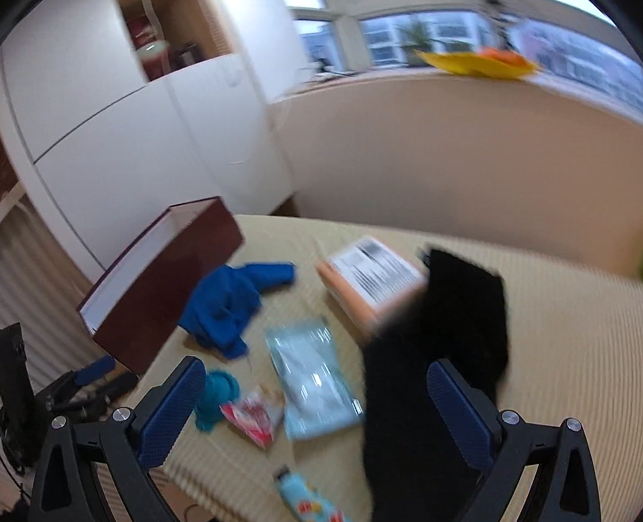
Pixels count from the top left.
<question>I'm wondering how far the surface at x=380, y=308 is from the box @ x=161, y=285. (in cm) A rough figure will do. Reply in plain English.</question>
<answer>Between the box @ x=161, y=285 and the surface at x=380, y=308, the distance is 29 centimetres.</answer>
<question>Distance of the box @ x=161, y=285 from the lens? (in cm) A rough figure will do. Reply in plain English.</question>
<answer>The z-distance from the camera to the box @ x=161, y=285 is 32 centimetres.</answer>
<question>What distance separates the surface at x=218, y=494 from the camera? (in cm) A rough figure will do. Reply in plain English.</question>
<answer>The camera sees the surface at x=218, y=494 at a depth of 16 centimetres.</answer>
<question>How far is the surface at x=380, y=308 from where the picture was taken? (in cm) A rough figure will do. Reply in plain English.</question>
<answer>Seen from the camera, the surface at x=380, y=308 lies at a depth of 23 centimetres.</answer>
<question>How much distance lies between the surface at x=155, y=136 and the surface at x=317, y=173, point to point? (in cm) A rough figure will do. Reply in plain English.</question>
<answer>The Euclidean distance from the surface at x=155, y=136 to the surface at x=317, y=173 measures 47 centimetres.</answer>
<question>For this image, is the surface at x=113, y=363 less than 51 centimetres away from the camera?</question>
<answer>yes</answer>
<question>Depth check: is the surface at x=317, y=173 in front of the surface at x=198, y=481 from the camera's point of view?</question>
<answer>no</answer>
